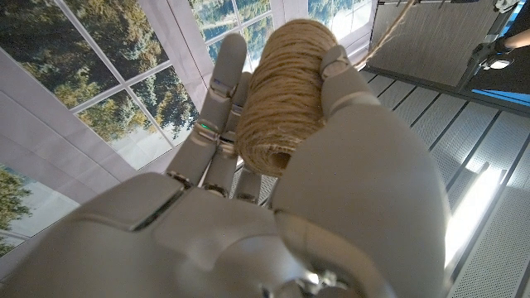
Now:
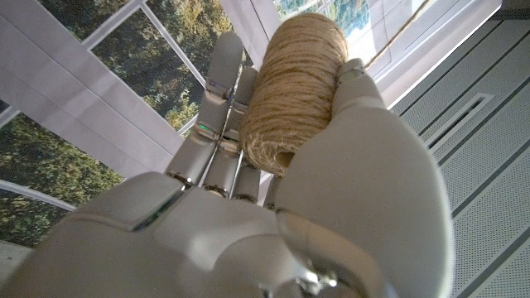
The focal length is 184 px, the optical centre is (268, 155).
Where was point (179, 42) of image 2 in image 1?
[80, 17]
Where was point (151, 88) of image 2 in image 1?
[36, 56]
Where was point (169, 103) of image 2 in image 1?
[61, 77]
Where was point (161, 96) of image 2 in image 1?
[49, 67]
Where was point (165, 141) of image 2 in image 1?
[51, 118]
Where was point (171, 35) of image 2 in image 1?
[69, 7]
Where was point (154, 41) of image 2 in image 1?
[45, 7]
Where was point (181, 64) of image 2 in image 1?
[81, 40]
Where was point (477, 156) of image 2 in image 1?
hidden
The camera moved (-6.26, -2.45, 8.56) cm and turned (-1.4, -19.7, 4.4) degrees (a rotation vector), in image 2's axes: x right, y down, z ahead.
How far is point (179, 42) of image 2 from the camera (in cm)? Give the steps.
Match in image 1: (80, 17)
Lens distortion: small, but non-square pixels can throw off triangulation
Estimated depth ≈ 35.7 cm
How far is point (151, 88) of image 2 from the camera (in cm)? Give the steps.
Match in image 1: (36, 56)
Lens distortion: small, but non-square pixels can throw off triangulation
Estimated depth ≈ 37.3 cm
